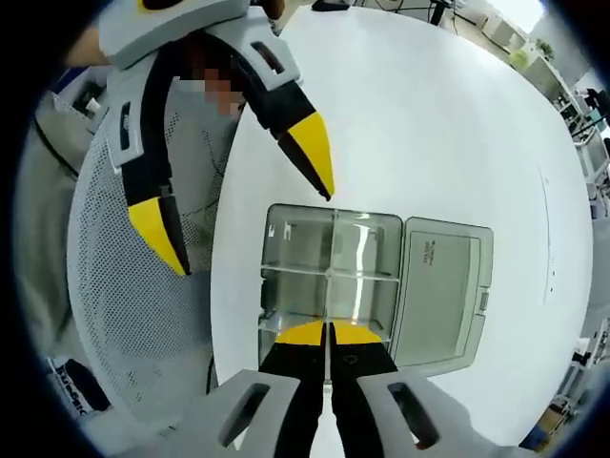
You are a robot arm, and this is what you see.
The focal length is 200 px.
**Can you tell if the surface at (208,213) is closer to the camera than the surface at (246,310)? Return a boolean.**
False

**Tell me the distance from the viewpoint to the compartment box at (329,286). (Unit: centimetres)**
20.1

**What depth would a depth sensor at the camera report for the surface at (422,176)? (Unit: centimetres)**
21.3

